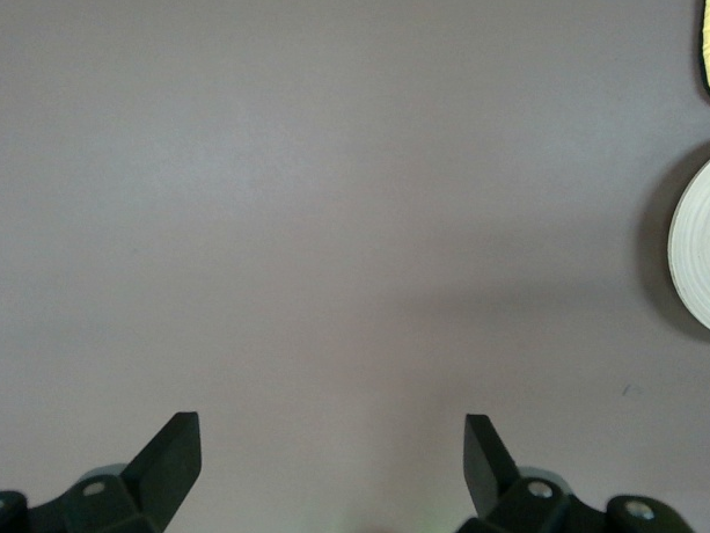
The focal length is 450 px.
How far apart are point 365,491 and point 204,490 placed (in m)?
0.26

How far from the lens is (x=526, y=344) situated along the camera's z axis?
2.155 ft

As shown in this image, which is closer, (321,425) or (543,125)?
(543,125)

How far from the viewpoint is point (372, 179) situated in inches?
24.63

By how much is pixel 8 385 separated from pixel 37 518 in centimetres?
76.4

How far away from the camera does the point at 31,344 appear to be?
2.241 feet

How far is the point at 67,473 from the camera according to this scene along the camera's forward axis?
71.5 cm

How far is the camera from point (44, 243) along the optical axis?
65.7 centimetres

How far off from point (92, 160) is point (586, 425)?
2.709 feet

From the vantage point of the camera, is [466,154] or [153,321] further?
[153,321]

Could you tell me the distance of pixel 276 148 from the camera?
623 mm

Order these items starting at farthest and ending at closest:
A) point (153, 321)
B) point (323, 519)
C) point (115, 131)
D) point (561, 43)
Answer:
point (323, 519) > point (153, 321) > point (115, 131) > point (561, 43)

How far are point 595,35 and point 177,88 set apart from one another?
0.56 meters

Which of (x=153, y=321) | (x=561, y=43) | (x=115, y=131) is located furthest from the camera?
(x=153, y=321)

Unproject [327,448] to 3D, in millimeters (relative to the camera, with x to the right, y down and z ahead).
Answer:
(-43, 284, 694)

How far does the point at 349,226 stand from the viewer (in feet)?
2.09

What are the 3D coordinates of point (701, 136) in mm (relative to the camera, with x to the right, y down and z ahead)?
(472, -178, 603)

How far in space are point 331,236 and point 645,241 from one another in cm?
44.6

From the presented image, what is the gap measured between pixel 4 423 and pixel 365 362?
1.898ft

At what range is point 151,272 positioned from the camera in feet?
2.16

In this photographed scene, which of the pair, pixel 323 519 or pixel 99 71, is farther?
pixel 323 519

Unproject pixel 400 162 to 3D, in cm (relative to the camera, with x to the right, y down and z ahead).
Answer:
(6.2, -14.3, 62.1)

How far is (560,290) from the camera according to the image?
2.108 ft
